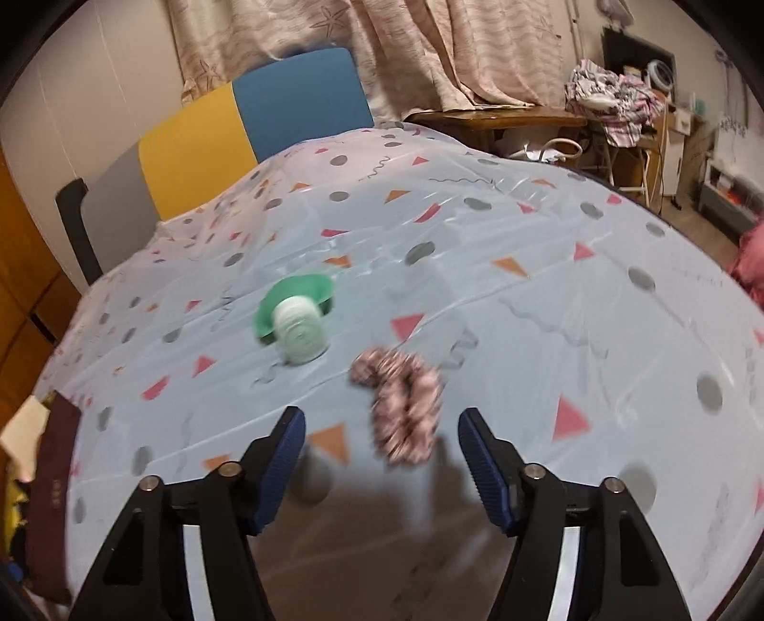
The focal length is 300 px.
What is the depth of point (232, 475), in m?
0.069
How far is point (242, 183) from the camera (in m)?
0.634
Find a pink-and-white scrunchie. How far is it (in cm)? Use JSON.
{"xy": [405, 405], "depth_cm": 15.0}
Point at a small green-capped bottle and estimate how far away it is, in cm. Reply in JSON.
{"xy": [298, 322], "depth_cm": 19.7}
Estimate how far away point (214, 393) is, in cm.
20.9
